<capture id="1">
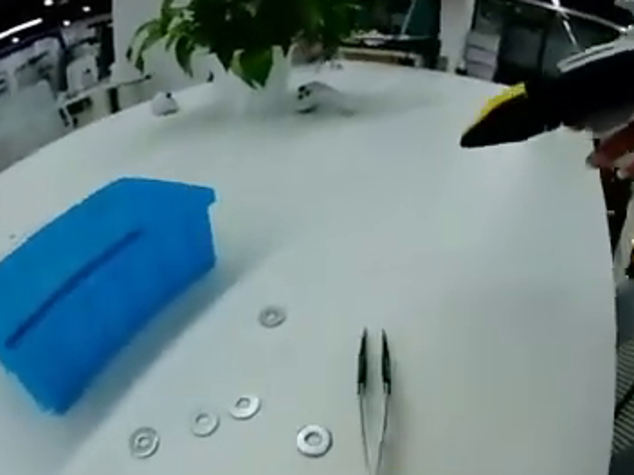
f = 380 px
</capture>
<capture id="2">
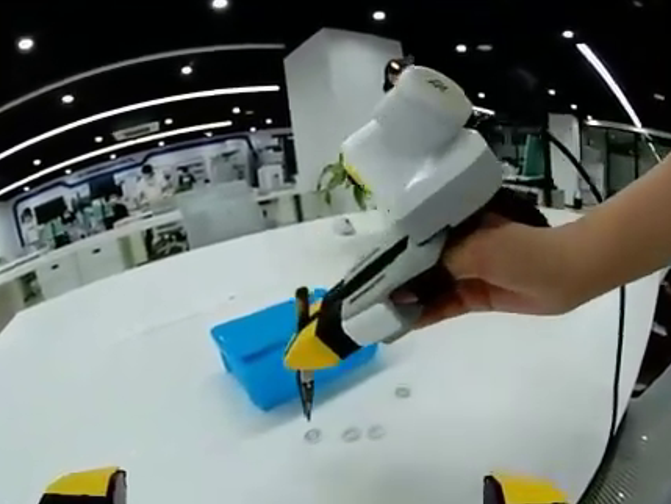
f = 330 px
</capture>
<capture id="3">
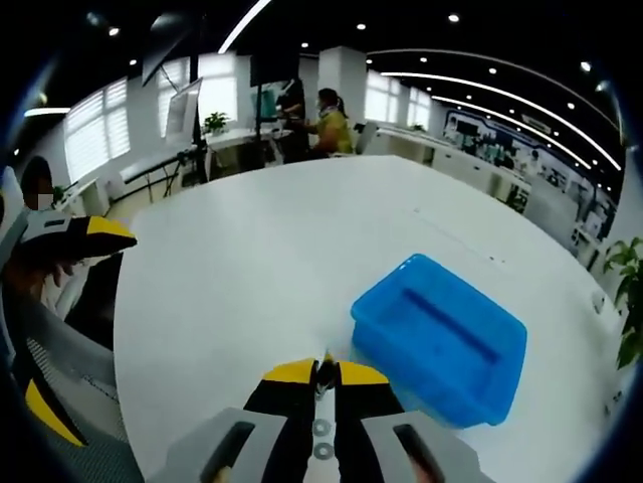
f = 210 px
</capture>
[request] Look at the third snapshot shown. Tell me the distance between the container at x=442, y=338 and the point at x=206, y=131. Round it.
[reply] 3.32 m
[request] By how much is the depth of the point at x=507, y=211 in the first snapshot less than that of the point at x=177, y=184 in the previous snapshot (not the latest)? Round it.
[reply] 4.43 m
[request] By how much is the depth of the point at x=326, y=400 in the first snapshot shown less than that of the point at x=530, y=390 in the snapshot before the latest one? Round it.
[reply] 0.11 m
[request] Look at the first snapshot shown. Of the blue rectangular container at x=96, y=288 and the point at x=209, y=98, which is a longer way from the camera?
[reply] The point at x=209, y=98
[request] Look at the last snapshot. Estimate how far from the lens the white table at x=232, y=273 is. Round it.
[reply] 0.26 m
